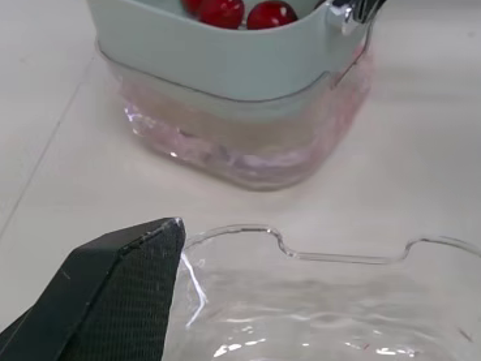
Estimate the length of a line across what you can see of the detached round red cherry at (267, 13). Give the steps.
Actual size ≈ 2.8 cm
Opposite edges: (248, 17), (293, 10)
Size in pixels = √((293 − 248)² + (17 − 10)²) = 46 px
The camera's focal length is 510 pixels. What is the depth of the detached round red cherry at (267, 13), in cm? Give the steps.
Distance from the camera = focal length × actual size / size in pixels = 510 × 2.8 / 46 = 31.0 cm
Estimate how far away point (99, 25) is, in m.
0.272
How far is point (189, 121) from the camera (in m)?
0.292
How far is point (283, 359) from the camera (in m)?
0.248
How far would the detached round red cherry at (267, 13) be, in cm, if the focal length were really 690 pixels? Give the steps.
Distance from the camera = focal length × actual size / size in pixels = 690 × 2.8 / 46 = 42.0 cm
